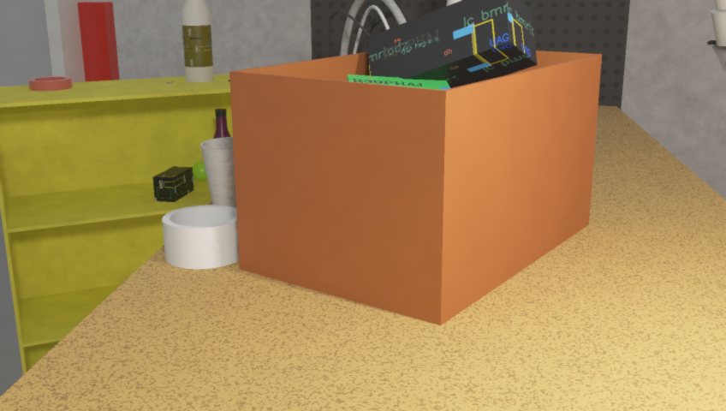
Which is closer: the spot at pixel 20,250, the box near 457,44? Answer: The box near 457,44.
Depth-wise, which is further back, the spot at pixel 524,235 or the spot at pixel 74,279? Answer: The spot at pixel 74,279.
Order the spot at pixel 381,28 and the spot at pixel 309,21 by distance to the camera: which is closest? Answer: The spot at pixel 381,28.
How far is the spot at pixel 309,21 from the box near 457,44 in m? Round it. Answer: 3.8 m.
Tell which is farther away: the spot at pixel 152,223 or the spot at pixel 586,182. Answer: The spot at pixel 152,223.
